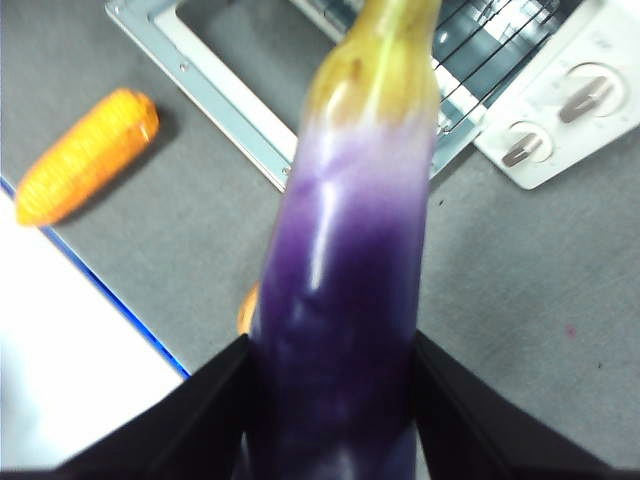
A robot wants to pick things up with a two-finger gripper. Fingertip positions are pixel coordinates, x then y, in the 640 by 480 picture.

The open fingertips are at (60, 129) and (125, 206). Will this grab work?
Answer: Yes

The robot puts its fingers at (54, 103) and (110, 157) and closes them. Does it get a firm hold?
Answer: No

